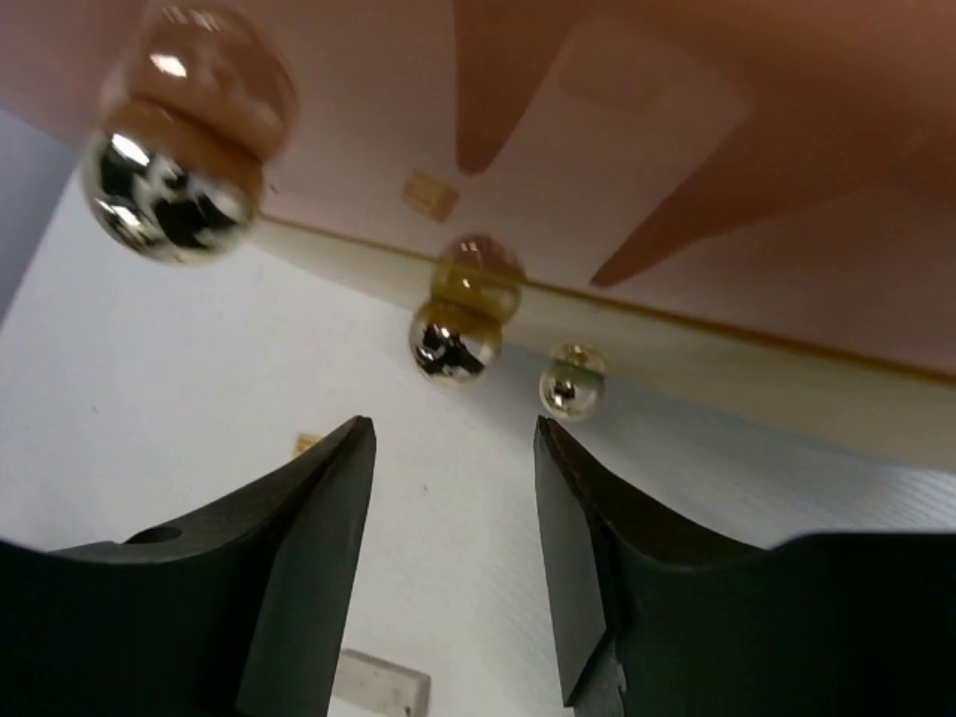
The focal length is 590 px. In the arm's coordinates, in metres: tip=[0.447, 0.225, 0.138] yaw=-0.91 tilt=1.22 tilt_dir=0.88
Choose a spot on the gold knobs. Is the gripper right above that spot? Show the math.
Gold knobs: pixel (456, 326)
Going straight down, the gripper lands at: (609, 473)
Error right in the image ≈ 0.013 m, ignoring height (the point only appears left of the landing spot because of the viewpoint)
Error up in the image ≈ 0.020 m
Image right, in the arm's axes = (cos(yaw), sin(yaw)) = (cos(-0.91), sin(-0.91)) = (0.614, -0.790)
Image up, in the arm's axes = (-sin(yaw), cos(yaw)) = (0.790, 0.614)
Move = error right * image right + error up * image up = 0.013 * (0.614, -0.790) + 0.020 * (0.790, 0.614) = (0.024, 0.002) m
Goal = tip + move = (0.447, 0.225) + (0.024, 0.002) = (0.471, 0.227) m
Distance to move = sqrt(0.024^2 + 0.002^2) = 0.024 m
Lined up (within 0.02 m)? 0.024 >= 0.02, so no
